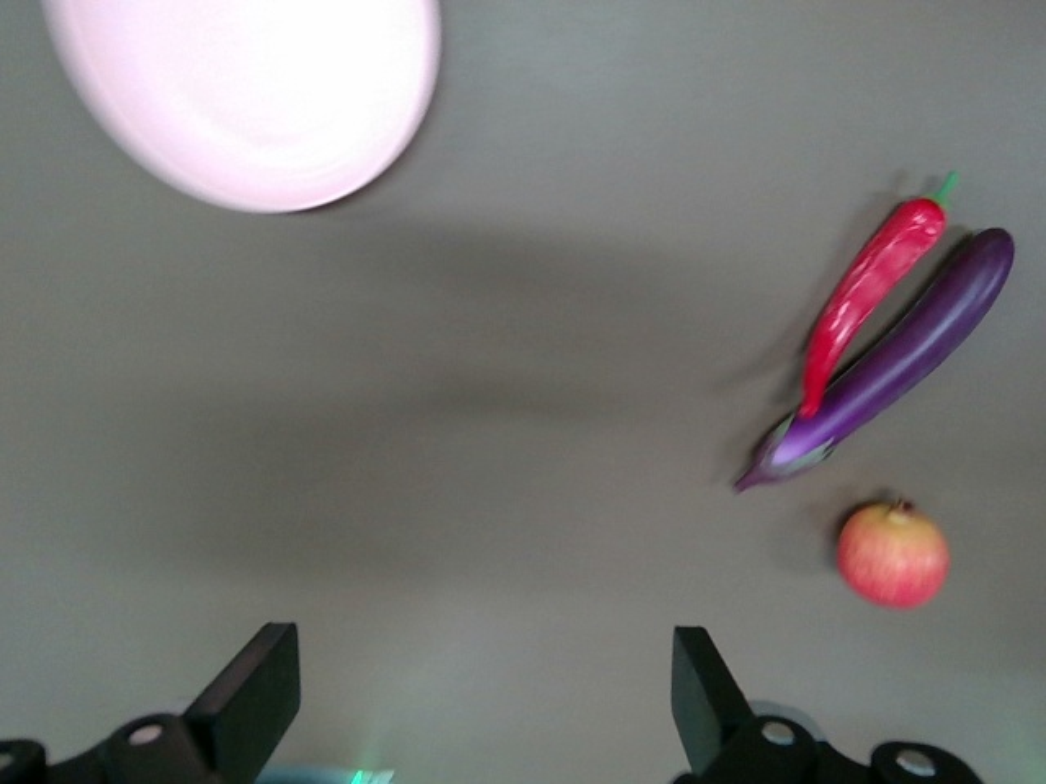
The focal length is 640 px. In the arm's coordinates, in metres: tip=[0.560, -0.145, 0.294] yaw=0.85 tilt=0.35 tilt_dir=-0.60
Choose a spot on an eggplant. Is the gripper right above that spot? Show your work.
Eggplant: pixel (965, 289)
Where the gripper would land: (491, 306)
Gap right in the image ≈ 0.314 m
Gap up in the image ≈ 0.009 m
Image right, in the arm's axes = (cos(yaw), sin(yaw)) = (cos(0.85), sin(0.85)) = (0.660, 0.751)
Image up, in the arm's axes = (-sin(yaw), cos(yaw)) = (-0.751, 0.660)
Move = gap right * image right + gap up * image up = 0.314 * (0.660, 0.751) + 0.009 * (-0.751, 0.660) = (0.200, 0.242) m
Goal = tip + move = (0.560, -0.145) + (0.200, 0.242) = (0.760, 0.097) m
Distance to move = sqrt(0.200^2 + 0.242^2) = 0.314 m
Lined up (within 0.02 m)? 0.314 >= 0.02, so no
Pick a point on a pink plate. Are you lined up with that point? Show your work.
Pink plate: pixel (259, 105)
Where the gripper would land: (491, 306)
Gap right in the image ≈ -0.130 m
Gap up in the image ≈ 0.130 m
Image right, in the arm's axes = (cos(yaw), sin(yaw)) = (cos(0.85), sin(0.85)) = (0.660, 0.751)
Image up, in the arm's axes = (-sin(yaw), cos(yaw)) = (-0.751, 0.660)
Move = gap right * image right + gap up * image up = -0.130 * (0.660, 0.751) + 0.130 * (-0.751, 0.660) = (-0.183, -0.012) m
Goal = tip + move = (0.560, -0.145) + (-0.183, -0.012) = (0.377, -0.157) m
Distance to move = sqrt((-0.183)^2 + (-0.012)^2) = 0.183 m
Lined up (within 0.02 m)? 0.183 >= 0.02, so no
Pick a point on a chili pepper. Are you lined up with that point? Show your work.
Chili pepper: pixel (909, 232)
Where the gripper would land: (491, 306)
Gap right in the image ≈ 0.273 m
Gap up in the image ≈ 0.045 m
Image right, in the arm's axes = (cos(yaw), sin(yaw)) = (cos(0.85), sin(0.85)) = (0.660, 0.751)
Image up, in the arm's axes = (-sin(yaw), cos(yaw)) = (-0.751, 0.660)
Move = gap right * image right + gap up * image up = 0.273 * (0.660, 0.751) + 0.045 * (-0.751, 0.660) = (0.146, 0.235) m
Goal = tip + move = (0.560, -0.145) + (0.146, 0.235) = (0.706, 0.090) m
Distance to move = sqrt(0.146^2 + 0.235^2) = 0.277 m
Lined up (within 0.02 m)? 0.277 >= 0.02, so no
